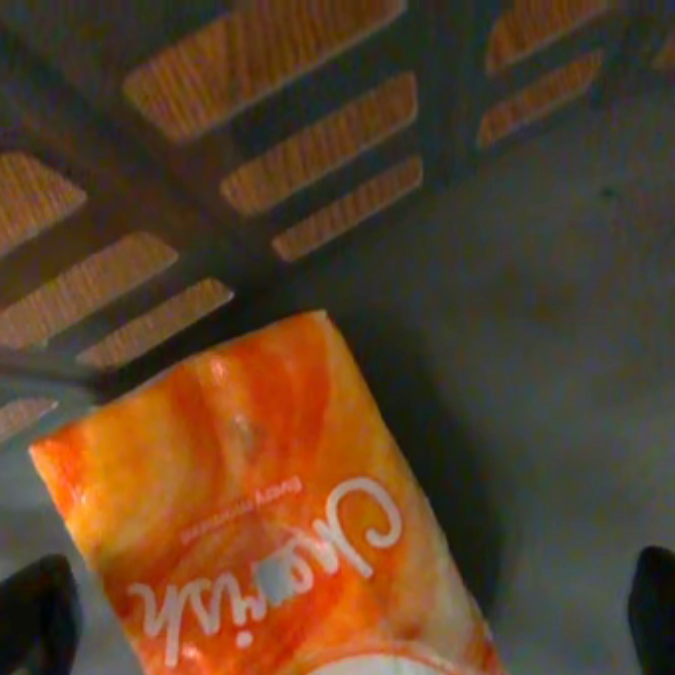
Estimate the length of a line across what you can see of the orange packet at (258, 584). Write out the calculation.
Actual span ~ 4.4 cm
Endpoints: (134, 649), (426, 499)
Span in the image = sqrt((426 - 134)**2 + (649 - 499)**2) = 328 px
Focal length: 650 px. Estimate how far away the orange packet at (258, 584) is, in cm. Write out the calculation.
Distance = focal length * actual span / span in the image = 650 * 4.4 / 328 = 8.7 cm
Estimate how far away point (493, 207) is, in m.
0.118
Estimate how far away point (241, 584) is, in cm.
8.7
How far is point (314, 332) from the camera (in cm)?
9.3
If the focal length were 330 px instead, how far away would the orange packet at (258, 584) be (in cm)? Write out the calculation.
Distance = focal length * actual span / span in the image = 330 * 4.4 / 328 = 4.4 cm
